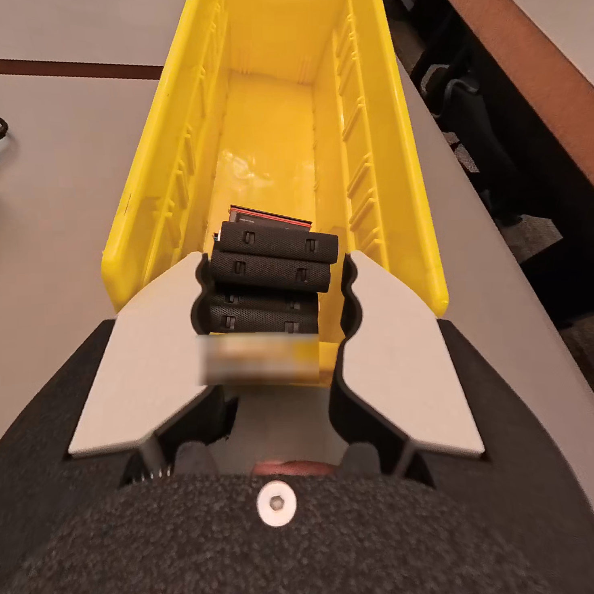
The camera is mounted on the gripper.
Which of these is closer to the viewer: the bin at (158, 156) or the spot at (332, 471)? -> the bin at (158, 156)
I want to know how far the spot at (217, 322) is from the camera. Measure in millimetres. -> 135 millimetres
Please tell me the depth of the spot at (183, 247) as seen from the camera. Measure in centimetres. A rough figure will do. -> 15 centimetres
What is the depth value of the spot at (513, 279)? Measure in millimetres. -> 258 millimetres
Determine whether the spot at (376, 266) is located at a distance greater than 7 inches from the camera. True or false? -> false
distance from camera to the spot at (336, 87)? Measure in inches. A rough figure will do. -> 9 inches
